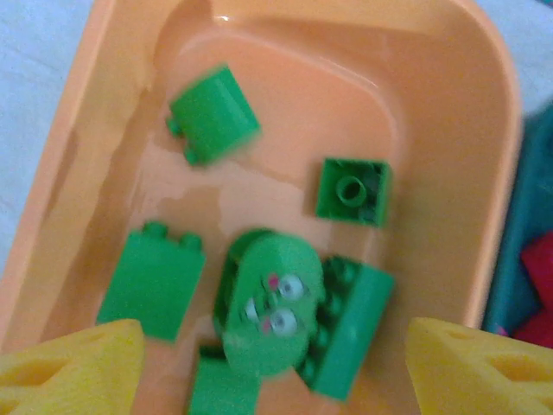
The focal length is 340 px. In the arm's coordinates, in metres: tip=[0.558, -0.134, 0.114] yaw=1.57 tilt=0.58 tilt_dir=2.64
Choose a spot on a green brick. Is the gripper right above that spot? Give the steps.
Green brick: at (354, 189)
Going straight down, the gripper lands at: (237, 299)
Offset right in the image: about 0.061 m
Offset up in the image: about 0.048 m
Image right, in the arm's axes = (cos(yaw), sin(yaw)) = (cos(1.57), sin(1.57)) = (0.001, 1.000)
Image up, in the arm's axes = (-sin(yaw), cos(yaw)) = (-1.000, 0.001)
Move = offset right * image right + offset up * image up = 0.061 * (0.001, 1.000) + 0.048 * (-1.000, 0.001) = (-0.048, 0.061) m
Target = tip + move = (0.558, -0.134) + (-0.048, 0.061) = (0.510, -0.073) m
Length of the move = sqrt((-0.048)^2 + 0.061^2) = 0.078 m
Lined up (within 0.02 m)? 0.078 >= 0.02, so no
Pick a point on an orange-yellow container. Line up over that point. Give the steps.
Orange-yellow container: at (403, 82)
Going straight down, the gripper lands at: (237, 299)
Offset right in the image: about 0.091 m
Offset up in the image: about 0.105 m
Image right, in the arm's axes = (cos(yaw), sin(yaw)) = (cos(1.57), sin(1.57)) = (0.001, 1.000)
Image up, in the arm's axes = (-sin(yaw), cos(yaw)) = (-1.000, 0.001)
Move = offset right * image right + offset up * image up = 0.091 * (0.001, 1.000) + 0.105 * (-1.000, 0.001) = (-0.105, 0.091) m
Target = tip + move = (0.558, -0.134) + (-0.105, 0.091) = (0.453, -0.043) m
Length of the move = sqrt((-0.105)^2 + 0.091^2) = 0.139 m
Already lined up (within 0.02 m)? 0.139 >= 0.02, so no
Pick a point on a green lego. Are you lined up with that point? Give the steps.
Green lego: at (158, 271)
Going straight down, the gripper lands at: (237, 299)
Offset right in the image: about -0.032 m
Offset up in the image: about 0.013 m
Image right, in the arm's axes = (cos(yaw), sin(yaw)) = (cos(1.57), sin(1.57)) = (0.001, 1.000)
Image up, in the arm's axes = (-sin(yaw), cos(yaw)) = (-1.000, 0.001)
Move = offset right * image right + offset up * image up = -0.032 * (0.001, 1.000) + 0.013 * (-1.000, 0.001) = (-0.013, -0.032) m
Target = tip + move = (0.558, -0.134) + (-0.013, -0.032) = (0.545, -0.166) m
Length of the move = sqrt((-0.013)^2 + (-0.032)^2) = 0.035 m
Lined up (within 0.02 m)? 0.035 >= 0.02, so no
